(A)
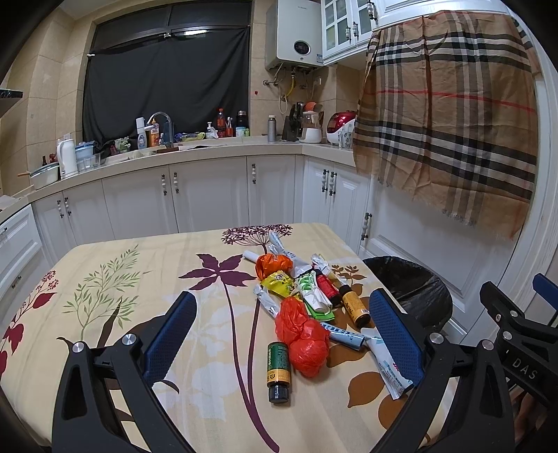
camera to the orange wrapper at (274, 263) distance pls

Roughly 339 millimetres.

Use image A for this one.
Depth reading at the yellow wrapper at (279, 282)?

Roughly 317 millimetres.

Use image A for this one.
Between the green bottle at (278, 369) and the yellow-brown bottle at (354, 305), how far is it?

I'd say 137 millimetres.

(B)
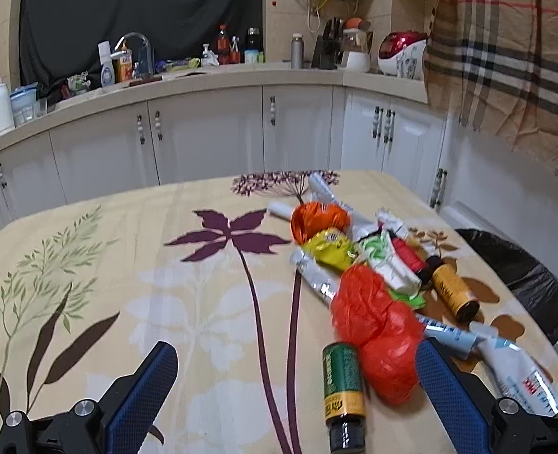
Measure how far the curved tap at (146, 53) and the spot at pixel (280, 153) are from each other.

Estimated: 920 millimetres.

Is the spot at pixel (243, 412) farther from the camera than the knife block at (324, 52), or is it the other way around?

The knife block at (324, 52), it's more distant.

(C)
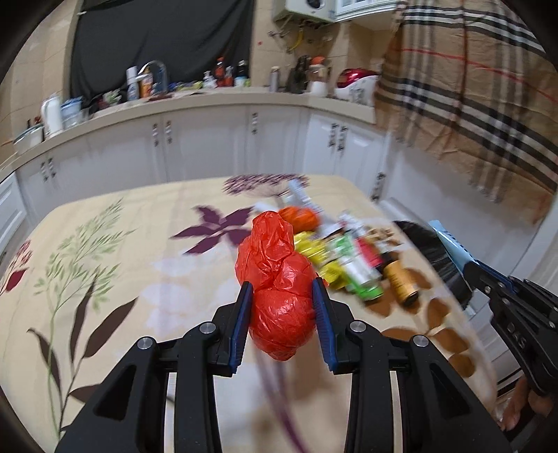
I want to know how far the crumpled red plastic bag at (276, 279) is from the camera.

Around 118 millimetres.

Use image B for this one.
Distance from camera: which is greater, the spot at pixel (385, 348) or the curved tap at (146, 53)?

The curved tap at (146, 53) is further.

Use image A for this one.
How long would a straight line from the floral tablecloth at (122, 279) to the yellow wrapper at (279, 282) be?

307 millimetres

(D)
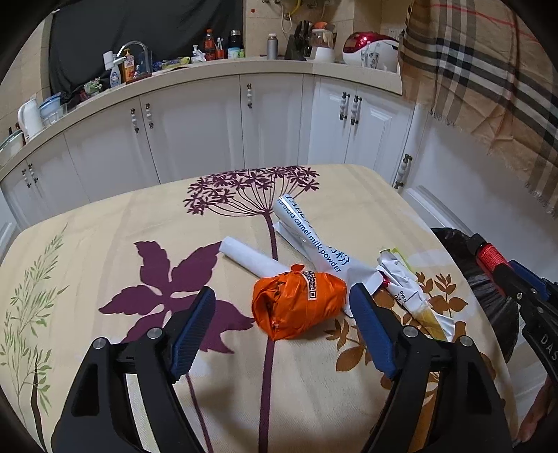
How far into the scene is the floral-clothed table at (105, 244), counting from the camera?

It's 180 millimetres away.

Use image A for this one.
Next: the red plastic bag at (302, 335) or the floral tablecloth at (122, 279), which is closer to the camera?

I'd say the red plastic bag.

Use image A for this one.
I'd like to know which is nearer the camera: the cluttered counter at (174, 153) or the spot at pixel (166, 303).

The closer one is the spot at pixel (166, 303).

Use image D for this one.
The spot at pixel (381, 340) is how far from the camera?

Its depth is about 72 millimetres.

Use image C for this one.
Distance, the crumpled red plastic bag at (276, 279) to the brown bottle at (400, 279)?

Roughly 165 millimetres in a straight line.

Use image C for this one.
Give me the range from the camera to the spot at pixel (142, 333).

Approximately 153 millimetres.

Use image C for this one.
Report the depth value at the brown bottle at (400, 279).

Approximately 209 millimetres.

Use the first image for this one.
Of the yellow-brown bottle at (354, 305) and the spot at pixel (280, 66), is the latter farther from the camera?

yep

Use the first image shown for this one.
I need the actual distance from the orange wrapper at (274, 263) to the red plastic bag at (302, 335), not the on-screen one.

Around 146 millimetres.

